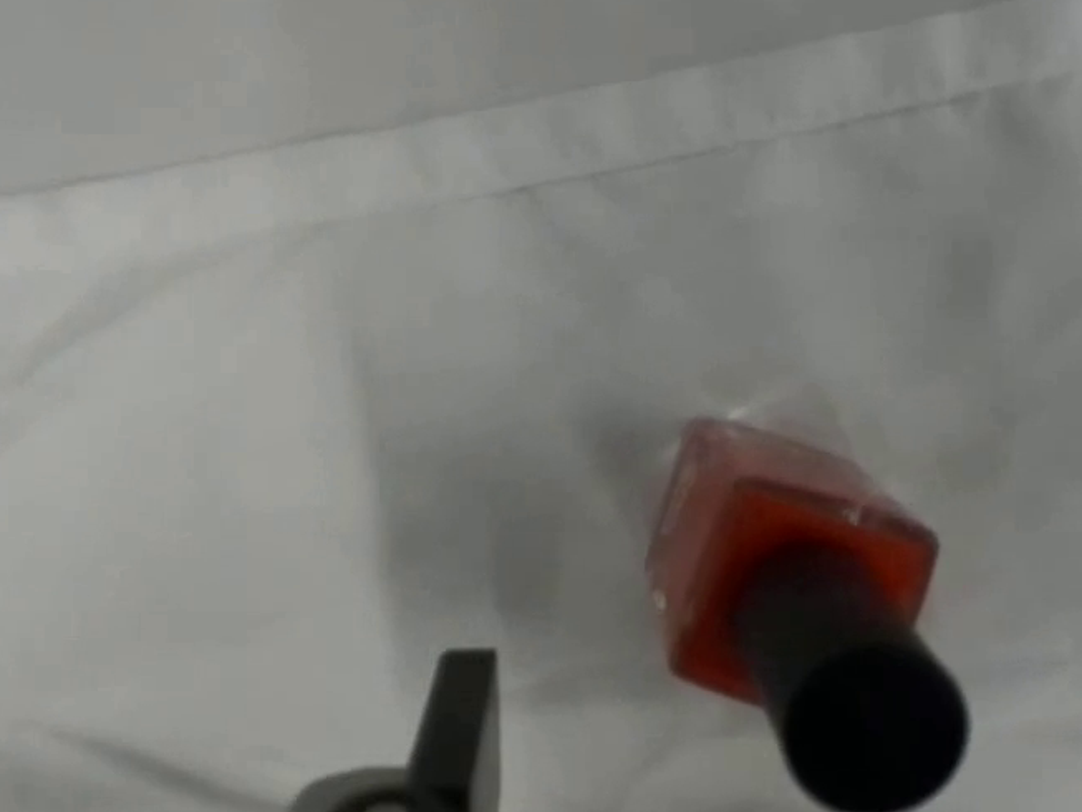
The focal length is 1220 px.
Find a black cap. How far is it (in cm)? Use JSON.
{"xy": [860, 695], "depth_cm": 11.0}
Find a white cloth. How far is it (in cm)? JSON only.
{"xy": [50, 483], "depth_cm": 18.3}
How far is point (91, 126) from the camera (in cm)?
17.0
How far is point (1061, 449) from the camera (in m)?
0.186
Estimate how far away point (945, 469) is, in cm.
18.7
